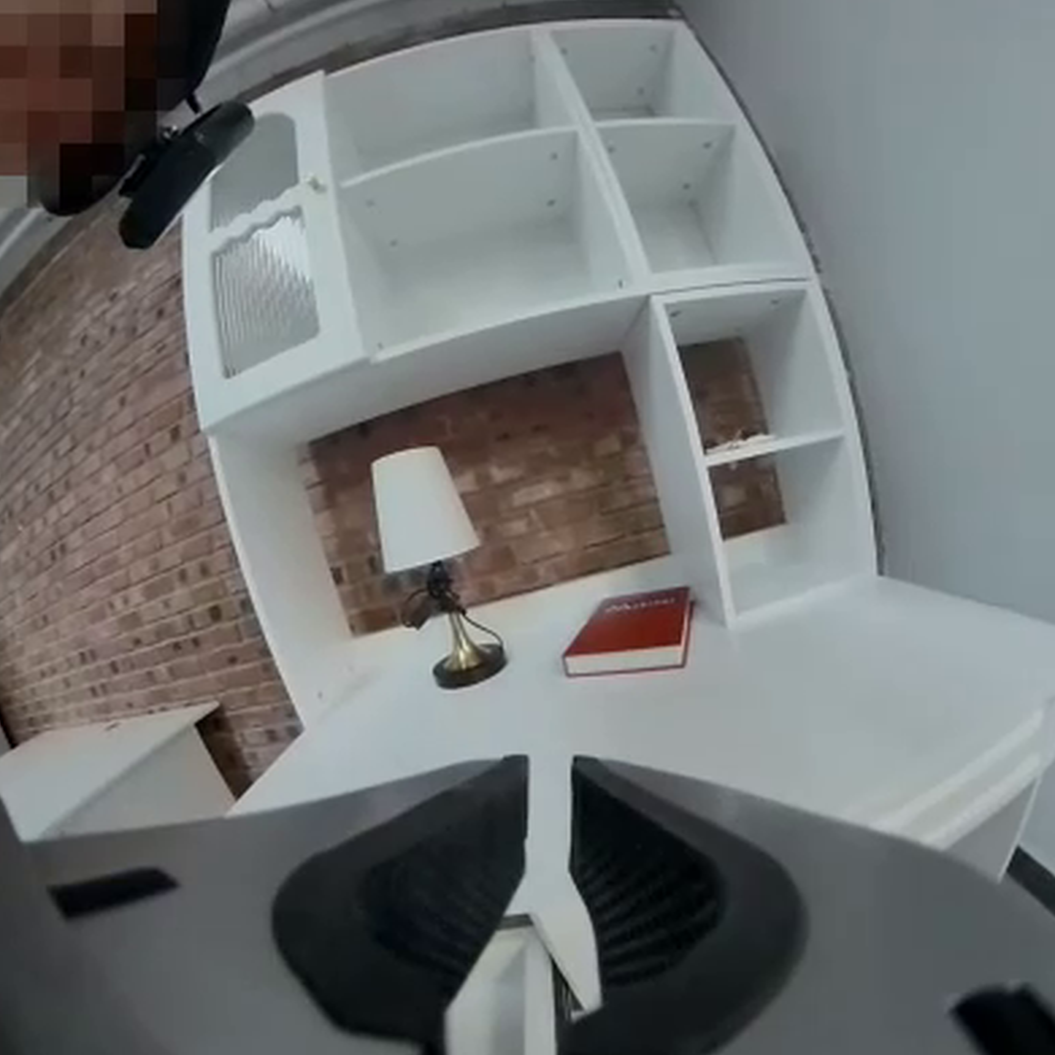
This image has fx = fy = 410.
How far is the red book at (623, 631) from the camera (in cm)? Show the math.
Actual size ≈ 17.6 cm
Opposite edges: (574, 636), (688, 626)
Apparent size = sqrt((688 - 574)^2 + (636 - 626)^2) = 114 px
Depth = focal length * actual size / apparent size = 410 * 17.6 / 114 = 63.3 cm
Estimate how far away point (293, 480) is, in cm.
73.4
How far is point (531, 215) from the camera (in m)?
0.685
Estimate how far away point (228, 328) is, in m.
0.487
